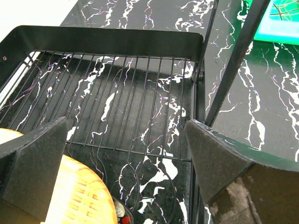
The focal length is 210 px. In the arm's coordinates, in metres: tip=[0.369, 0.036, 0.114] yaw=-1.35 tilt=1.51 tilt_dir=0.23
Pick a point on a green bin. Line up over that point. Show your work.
Green bin: pixel (279, 14)
Spot straight below the gripper: (131, 171)
Offset right in the picture ≈ 0.274 m
Offset up in the picture ≈ 0.283 m
Picture right, in the arm's axes = (cos(yaw), sin(yaw)) = (cos(-1.35), sin(-1.35)) = (0.219, -0.976)
Picture up, in the arm's axes = (-sin(yaw), cos(yaw)) = (0.976, 0.219)
Move = offset right × picture right + offset up × picture up = 0.274 × (0.219, -0.976) + 0.283 × (0.976, 0.219) = (0.336, -0.205) m
Goal = tip + move = (0.369, 0.036) + (0.336, -0.205) = (0.705, -0.169) m
Length of the move = √(0.336² + (-0.205)²) = 0.394 m
Lined up before the move (within 0.02 m)? 0.394 ≥ 0.02, so no
